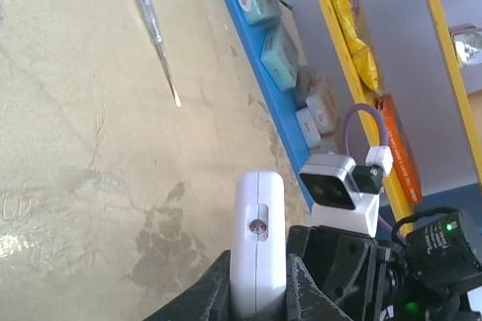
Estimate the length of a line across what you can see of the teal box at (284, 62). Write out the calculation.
Real span ≈ 8.7 cm
Endpoints: (267, 35), (295, 81)
Span in pixels = sqrt((295 - 267)^2 + (81 - 35)^2) = 54 px
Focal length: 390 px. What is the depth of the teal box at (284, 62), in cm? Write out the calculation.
Distance = focal length * real span / span in pixels = 390 * 8.7 / 54 = 62.8 cm
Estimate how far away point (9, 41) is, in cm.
26.0
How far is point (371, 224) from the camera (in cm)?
30.4
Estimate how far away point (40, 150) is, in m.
0.259
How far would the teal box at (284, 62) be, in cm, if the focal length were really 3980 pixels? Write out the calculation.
Distance = focal length * real span / span in pixels = 3980 * 8.7 / 54 = 641.2 cm
